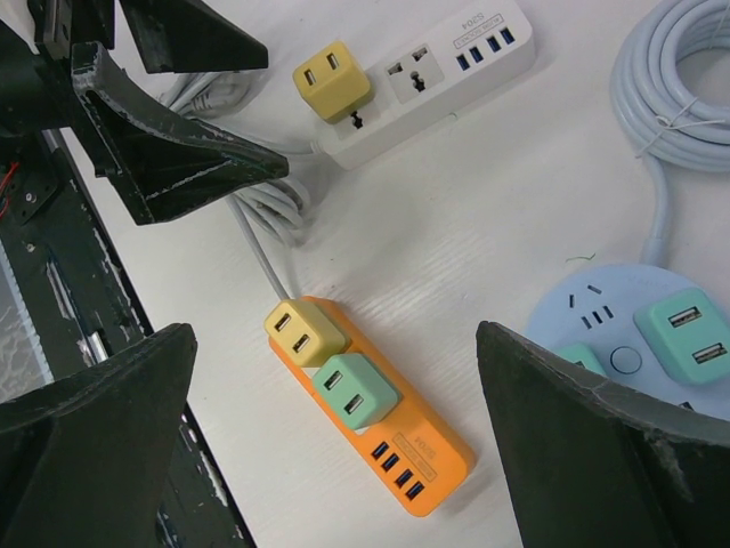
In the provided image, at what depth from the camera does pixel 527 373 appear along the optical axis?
11.1 cm

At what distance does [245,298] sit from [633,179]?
0.945 feet

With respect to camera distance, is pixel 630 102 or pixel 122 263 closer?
pixel 630 102

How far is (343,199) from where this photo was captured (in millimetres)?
382

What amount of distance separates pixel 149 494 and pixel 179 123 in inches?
6.53

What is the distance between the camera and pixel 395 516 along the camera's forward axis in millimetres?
331

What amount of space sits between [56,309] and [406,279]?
35.4 cm

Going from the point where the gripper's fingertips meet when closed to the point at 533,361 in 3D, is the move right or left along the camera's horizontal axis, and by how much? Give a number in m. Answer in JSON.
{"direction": "right", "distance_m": 0.047}

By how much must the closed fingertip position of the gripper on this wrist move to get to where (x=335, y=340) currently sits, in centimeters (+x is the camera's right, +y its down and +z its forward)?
(-0.8, 2.4, 15.4)

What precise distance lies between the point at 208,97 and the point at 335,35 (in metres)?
0.121

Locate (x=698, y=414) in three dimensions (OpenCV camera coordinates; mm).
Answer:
(54, 23, 83)

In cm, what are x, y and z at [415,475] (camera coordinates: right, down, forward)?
(3.0, 12.2, 30.0)

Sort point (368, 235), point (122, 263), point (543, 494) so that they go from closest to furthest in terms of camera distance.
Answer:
point (543, 494) < point (368, 235) < point (122, 263)

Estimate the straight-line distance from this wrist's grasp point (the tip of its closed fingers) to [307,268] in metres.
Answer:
0.238

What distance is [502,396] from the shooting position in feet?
0.421

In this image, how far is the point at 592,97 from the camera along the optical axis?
0.330m

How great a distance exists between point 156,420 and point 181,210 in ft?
0.561

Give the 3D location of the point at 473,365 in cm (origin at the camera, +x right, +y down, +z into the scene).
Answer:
(7.1, 6.1, 32.9)

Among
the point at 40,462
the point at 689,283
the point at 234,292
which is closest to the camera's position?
the point at 40,462

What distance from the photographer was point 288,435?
0.367 meters

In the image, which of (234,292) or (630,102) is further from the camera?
(234,292)

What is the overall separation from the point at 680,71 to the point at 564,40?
0.074 metres

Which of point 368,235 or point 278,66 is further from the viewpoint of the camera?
point 278,66

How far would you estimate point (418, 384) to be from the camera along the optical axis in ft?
1.115

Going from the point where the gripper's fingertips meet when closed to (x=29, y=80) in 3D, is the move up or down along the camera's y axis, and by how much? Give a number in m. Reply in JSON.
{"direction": "up", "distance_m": 0.104}

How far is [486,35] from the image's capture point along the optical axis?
1.083 ft

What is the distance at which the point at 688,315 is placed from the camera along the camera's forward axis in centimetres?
23.1
